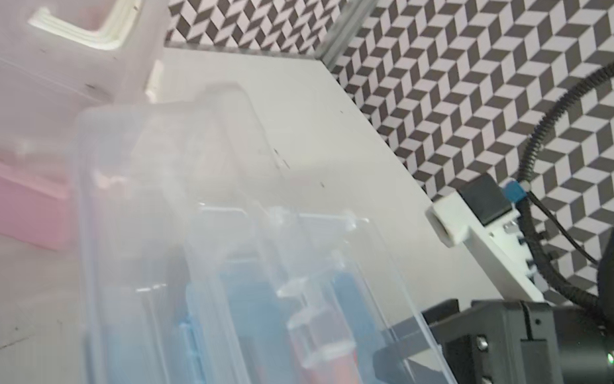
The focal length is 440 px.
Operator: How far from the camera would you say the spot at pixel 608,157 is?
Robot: 66.5cm
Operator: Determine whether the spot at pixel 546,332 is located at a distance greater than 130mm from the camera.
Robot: Yes
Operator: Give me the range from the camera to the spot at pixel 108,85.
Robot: 25.8cm
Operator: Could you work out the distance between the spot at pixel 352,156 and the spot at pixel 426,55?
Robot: 21.6cm
